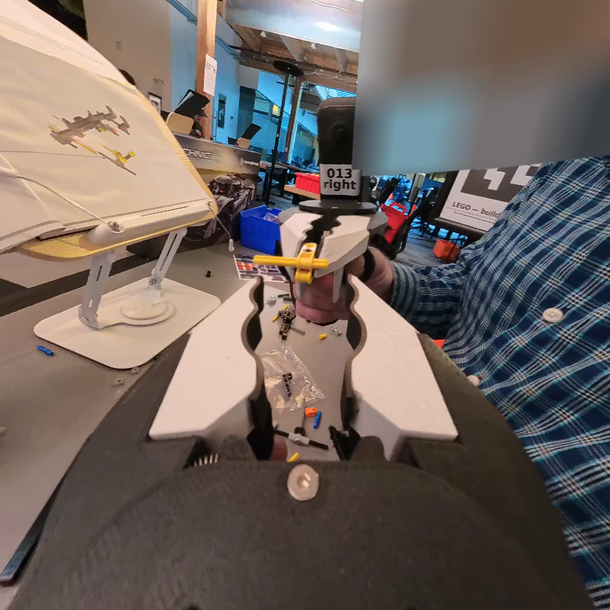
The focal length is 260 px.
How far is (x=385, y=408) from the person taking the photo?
0.219 feet

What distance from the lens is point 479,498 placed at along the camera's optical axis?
1.98 inches

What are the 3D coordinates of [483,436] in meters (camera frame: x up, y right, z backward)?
(-0.031, 0.042, -0.061)

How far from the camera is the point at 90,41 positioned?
4922 mm

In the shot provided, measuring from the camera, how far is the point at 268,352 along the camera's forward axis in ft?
1.35

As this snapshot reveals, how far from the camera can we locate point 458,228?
664 millimetres

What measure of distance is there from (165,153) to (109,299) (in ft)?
0.83

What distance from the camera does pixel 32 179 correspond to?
22.0cm

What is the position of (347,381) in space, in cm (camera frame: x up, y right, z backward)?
(-2.2, 1.2, -7.4)

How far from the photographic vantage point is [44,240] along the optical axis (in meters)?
0.22

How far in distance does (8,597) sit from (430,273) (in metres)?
0.50

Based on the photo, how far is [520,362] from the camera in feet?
0.72

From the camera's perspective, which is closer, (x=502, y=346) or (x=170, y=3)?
(x=502, y=346)

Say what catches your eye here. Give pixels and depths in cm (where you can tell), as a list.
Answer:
- instruction booklet (82,158): 27.0 cm
- white stand (125,323): 39.0 cm
- clear plastic bag (290,379)

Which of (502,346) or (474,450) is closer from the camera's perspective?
(474,450)

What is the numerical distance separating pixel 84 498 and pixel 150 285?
50.2cm

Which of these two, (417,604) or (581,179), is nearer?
(417,604)

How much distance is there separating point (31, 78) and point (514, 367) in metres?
0.54
